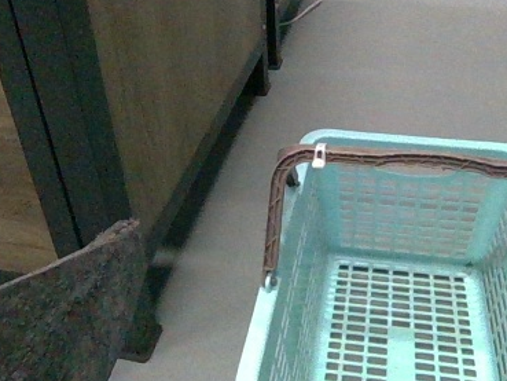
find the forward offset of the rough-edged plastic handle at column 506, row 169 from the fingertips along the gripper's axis Around 29.2 cm
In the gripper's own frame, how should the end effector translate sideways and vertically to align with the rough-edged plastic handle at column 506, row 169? Right 15.4 cm, then down 19.2 cm
